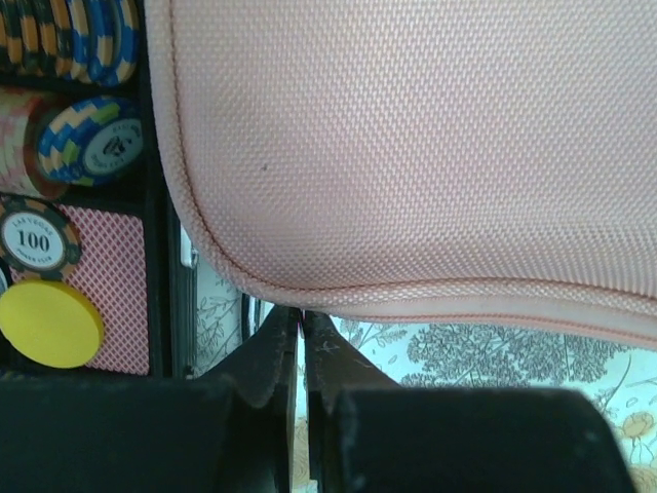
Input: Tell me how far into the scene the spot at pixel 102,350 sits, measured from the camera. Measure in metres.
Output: ~0.214 metres.
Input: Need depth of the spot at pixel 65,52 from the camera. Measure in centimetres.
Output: ~14.1 centimetres.
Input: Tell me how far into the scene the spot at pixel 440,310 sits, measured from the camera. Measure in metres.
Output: ~0.120 metres.
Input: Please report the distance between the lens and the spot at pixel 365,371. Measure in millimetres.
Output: ~85 millimetres.
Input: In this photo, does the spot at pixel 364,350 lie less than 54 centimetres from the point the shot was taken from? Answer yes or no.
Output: Yes.
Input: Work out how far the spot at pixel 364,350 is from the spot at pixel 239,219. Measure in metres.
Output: ~0.151 metres.
